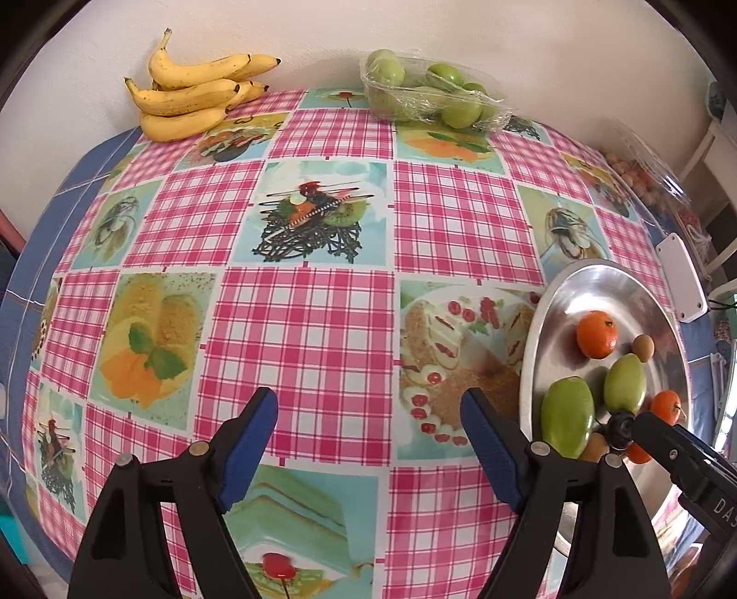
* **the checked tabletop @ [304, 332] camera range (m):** 0.174
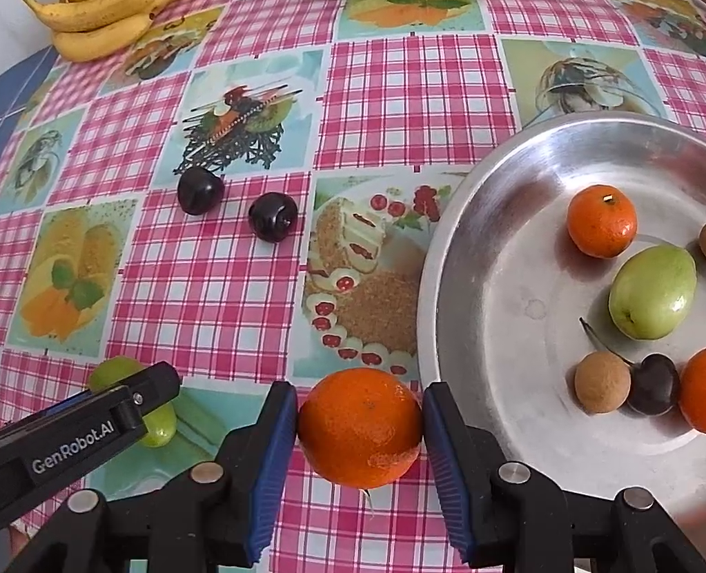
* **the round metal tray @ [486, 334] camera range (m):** 0.189
